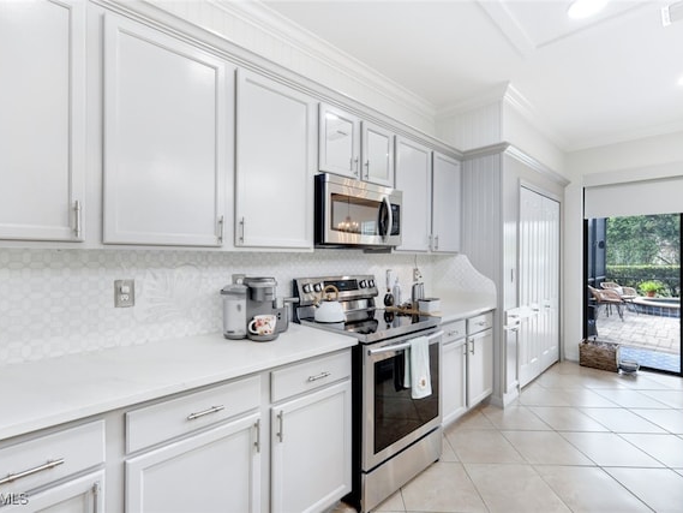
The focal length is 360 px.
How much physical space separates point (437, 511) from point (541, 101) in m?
3.55

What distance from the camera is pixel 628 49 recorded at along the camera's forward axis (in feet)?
8.72

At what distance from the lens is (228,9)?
2.06 m

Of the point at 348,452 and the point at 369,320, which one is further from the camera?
the point at 369,320

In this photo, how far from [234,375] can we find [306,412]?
470mm

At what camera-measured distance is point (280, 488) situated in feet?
5.04

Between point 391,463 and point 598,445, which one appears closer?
point 391,463

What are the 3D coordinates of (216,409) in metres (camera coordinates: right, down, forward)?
(-0.47, 0.57, 1.32)

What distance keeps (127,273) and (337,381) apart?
1.15 m

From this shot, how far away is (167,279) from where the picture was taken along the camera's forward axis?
1.81 m

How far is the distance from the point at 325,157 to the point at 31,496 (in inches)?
75.1

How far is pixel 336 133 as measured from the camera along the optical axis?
2250 mm

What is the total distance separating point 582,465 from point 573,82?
2.97 meters

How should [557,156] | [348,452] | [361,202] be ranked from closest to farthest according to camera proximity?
[348,452] < [361,202] < [557,156]

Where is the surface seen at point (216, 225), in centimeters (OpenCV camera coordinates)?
(-59, -15, 167)

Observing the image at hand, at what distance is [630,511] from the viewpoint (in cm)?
196

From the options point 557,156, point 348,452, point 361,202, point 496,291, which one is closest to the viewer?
point 348,452

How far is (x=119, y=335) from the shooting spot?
1634mm

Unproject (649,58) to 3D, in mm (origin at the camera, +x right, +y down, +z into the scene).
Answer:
(2305, -1485, 2765)

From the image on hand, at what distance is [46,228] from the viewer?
1.20 m

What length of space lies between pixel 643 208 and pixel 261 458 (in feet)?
16.1

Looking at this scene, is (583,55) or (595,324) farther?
(595,324)

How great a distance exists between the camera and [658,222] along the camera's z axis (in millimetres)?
4211
